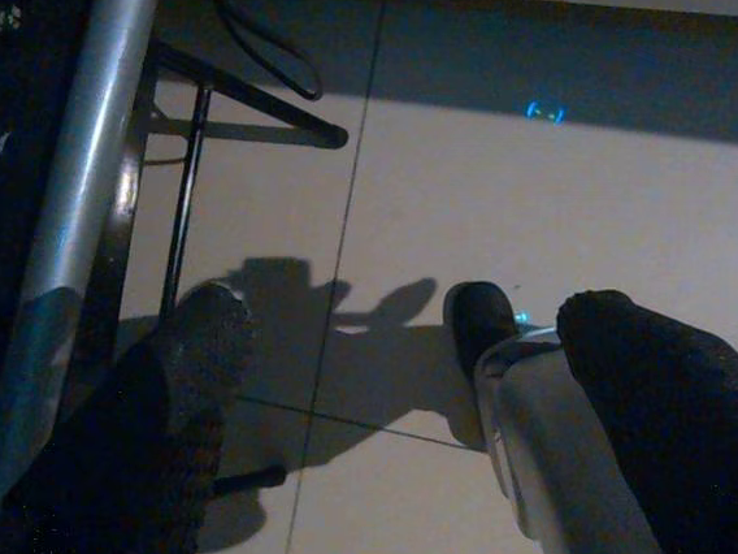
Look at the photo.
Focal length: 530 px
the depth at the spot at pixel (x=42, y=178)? About 21.6 cm.
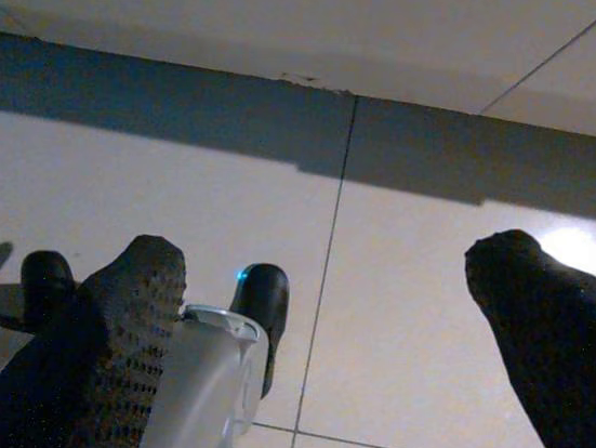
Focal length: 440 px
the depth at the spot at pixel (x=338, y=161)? About 62.7 cm.
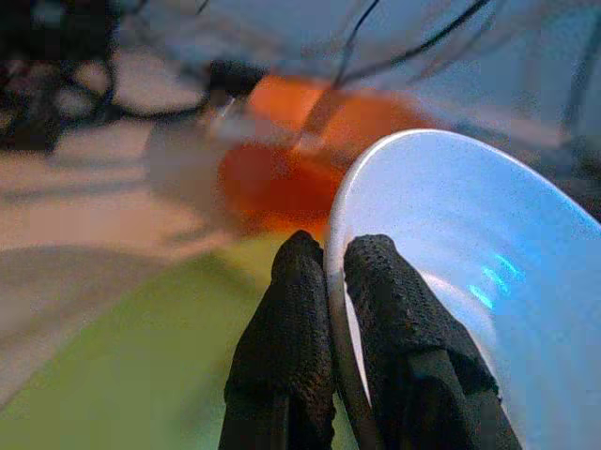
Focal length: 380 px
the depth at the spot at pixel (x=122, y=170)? About 31.3 cm.
